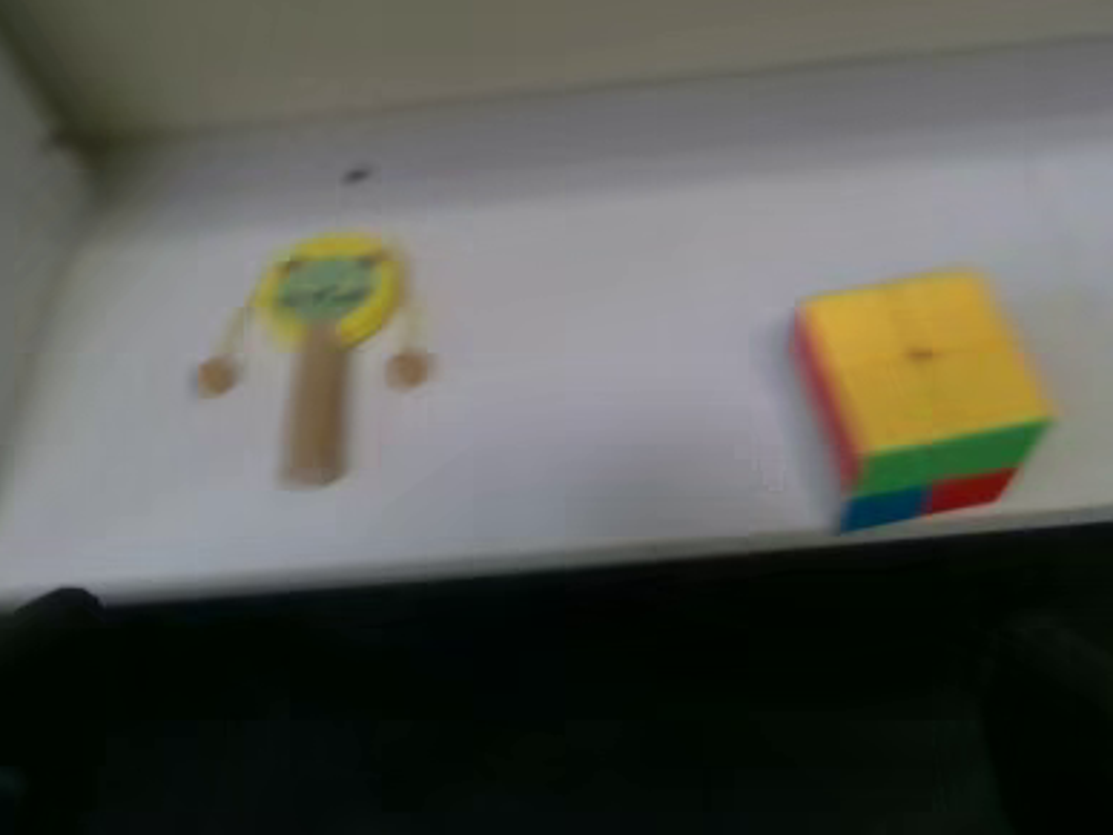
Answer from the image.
From where the picture was taken, the cube located at <919, 400> is about 23.9 centimeters away.
The cube located at <919, 400> has a width of 5.6 centimeters.
The actual distance between the cube located at <919, 400> and the drum located at <325, 342> is close to 19.0 centimeters.
From where the picture was taken, the drum located at <325, 342> is about 32.0 centimeters away.
